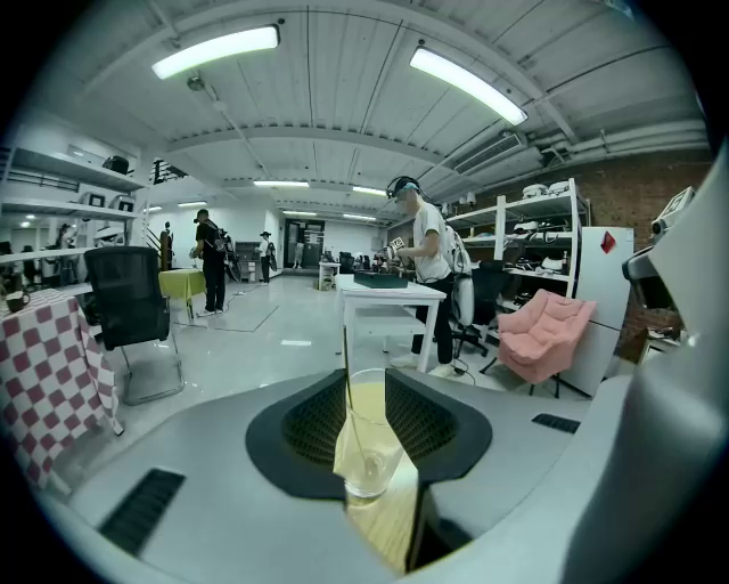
Prompt: The surface at 404,346 — depth?
a: 1.25 meters b: 2.02 meters c: 3.25 meters d: 0.78 meters
Response: b: 2.02 meters

Prompt: Is the surface at 264,196 or the surface at 466,321 the nearer one?
a: the surface at 466,321 b: the surface at 264,196
Response: a: the surface at 466,321

Prompt: Estimate the real-world distance between the surface at 466,321 and the surface at 332,230.
a: 4.90 meters b: 6.90 meters
Response: a: 4.90 meters

Prompt: Which of these is closer to the viewer: the surface at 332,230 or the surface at 409,302?
a: the surface at 409,302 b: the surface at 332,230
Response: a: the surface at 409,302

